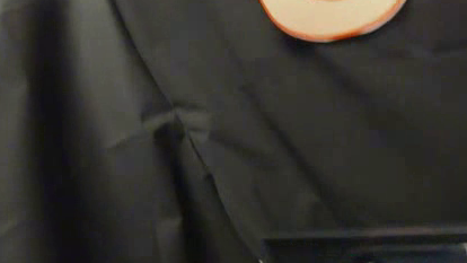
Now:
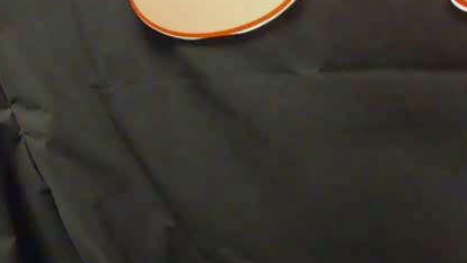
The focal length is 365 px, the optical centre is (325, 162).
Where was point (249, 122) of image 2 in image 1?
[385, 99]
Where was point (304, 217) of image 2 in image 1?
[436, 171]
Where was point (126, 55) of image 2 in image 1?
[271, 59]
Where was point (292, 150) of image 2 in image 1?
[422, 117]
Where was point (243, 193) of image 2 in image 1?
[384, 157]
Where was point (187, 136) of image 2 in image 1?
[333, 116]
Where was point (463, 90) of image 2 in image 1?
out of view
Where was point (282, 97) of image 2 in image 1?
[408, 77]
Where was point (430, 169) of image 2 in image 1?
out of view
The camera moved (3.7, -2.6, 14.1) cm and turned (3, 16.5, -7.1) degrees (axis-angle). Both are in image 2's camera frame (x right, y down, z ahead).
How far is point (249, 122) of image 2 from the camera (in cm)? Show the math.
Same point in image 1: (385, 99)
Lens distortion: too large to triangulate
Estimated depth ≈ 46.9 cm
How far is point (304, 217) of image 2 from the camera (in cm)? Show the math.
Same point in image 1: (436, 171)
Lens distortion: too large to triangulate
Estimated depth ≈ 53.0 cm
